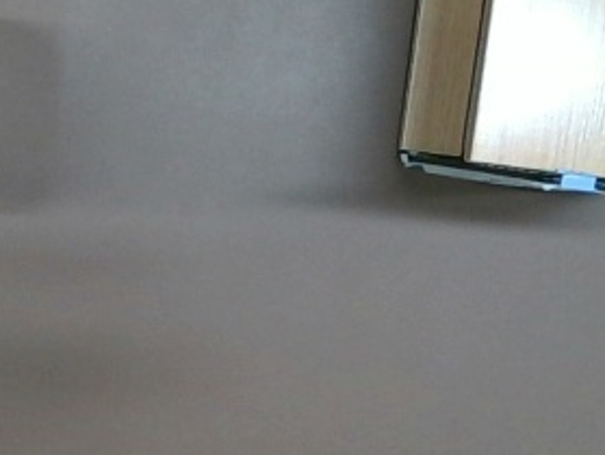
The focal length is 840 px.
<question>please estimate depth for the spot at [46, 239]
Answer in centimetres. Reply in plain English.</question>
<answer>60.7 cm or so.</answer>
<question>the camera and the spot at [27, 226] more than 100 cm apart? Reply YES or NO.</question>
<answer>NO</answer>
<question>Estimate the real-world distance between the spot at [460, 384] and the spot at [309, 81]. Answer in centimetres. Reply in plain English.</question>
<answer>Close to 26.1 cm.</answer>
<question>Depth of the spot at [129, 352] from the viewer? Answer in centimetres. Reply in plain English.</question>
<answer>Depth: 62.8 cm.</answer>
<question>Camera distance of the spot at [554, 447]? Answer in centimetres. Reply in plain English.</question>
<answer>The depth is 68.6 cm.</answer>
<question>Tell me the distance between the spot at [410, 31] and the spot at [46, 239]. Answer in centimetres. Reply in plain English.</question>
<answer>They're about 31.0 cm apart.</answer>
<question>What is the distance between the camera and the spot at [460, 384]? Answer in centimetres. Reply in plain English.</question>
<answer>Roughly 66.8 cm.</answer>
